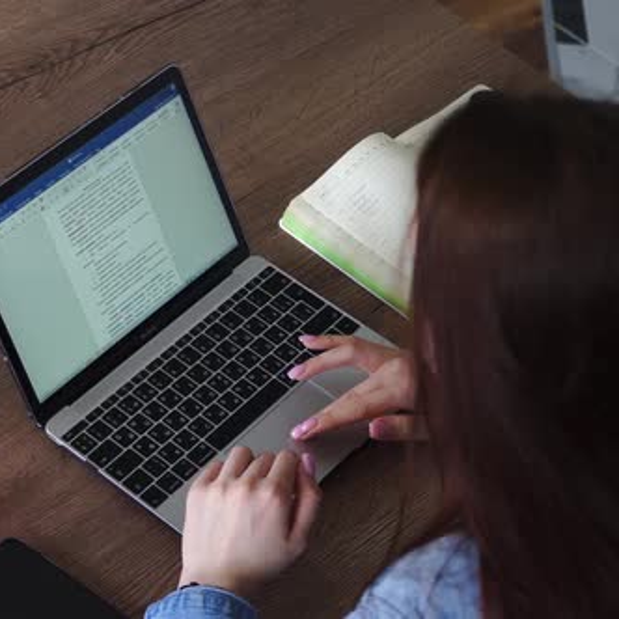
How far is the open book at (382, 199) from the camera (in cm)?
225.7
